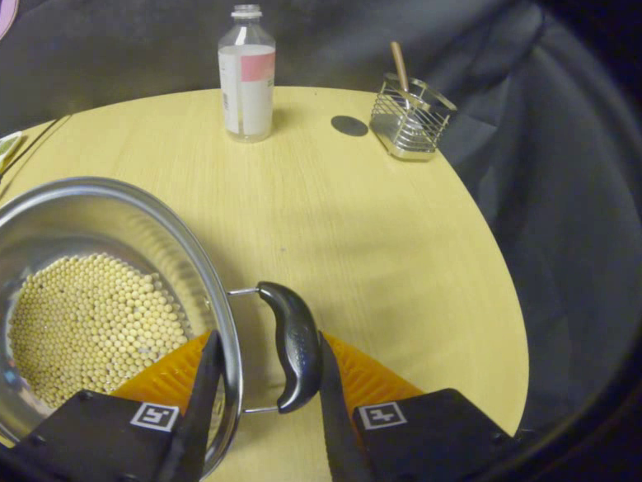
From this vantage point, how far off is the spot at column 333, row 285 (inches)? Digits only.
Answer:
8.7
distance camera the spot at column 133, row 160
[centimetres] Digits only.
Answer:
24.7
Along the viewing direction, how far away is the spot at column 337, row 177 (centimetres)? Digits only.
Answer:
29.3
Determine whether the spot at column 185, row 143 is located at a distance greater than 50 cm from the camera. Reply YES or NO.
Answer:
NO.
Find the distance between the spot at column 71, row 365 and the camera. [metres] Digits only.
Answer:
0.117
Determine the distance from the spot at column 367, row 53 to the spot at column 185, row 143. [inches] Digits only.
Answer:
14.8
